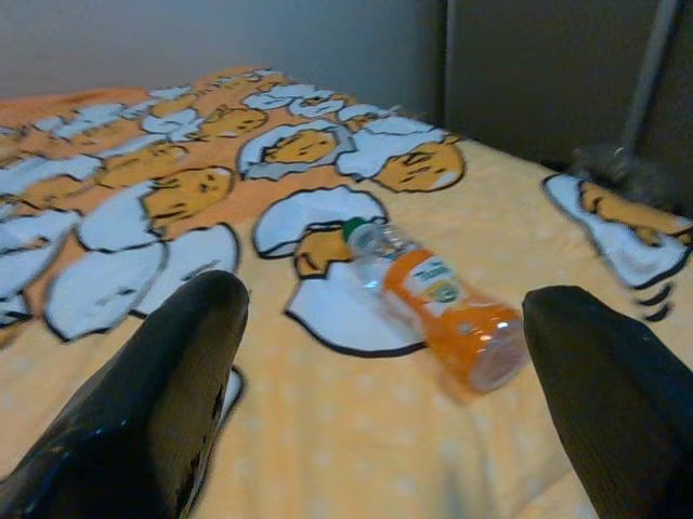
### Am I right that the bottle at (439, 300) is closer to the camera than the spot at (407, 478), or not? Return a boolean.
false

### Estimate the real-world distance between the bottle at (439, 300) and the spot at (407, 478). Give it in inches.
4.1

### Figure out whether the spot at (238, 195) or the spot at (656, 221) is nearer the camera.
spot at (656, 221)

### camera to the spot at (572, 424) distance pls
Give it in inches.
3.2

### how much further back is the spot at (600, 291) compared to the spot at (287, 484)
Give it in inches.
3.5

### Estimate how far the spot at (572, 424) lies from the spot at (600, 291) in the physical scene. Give it in inches.
10.8

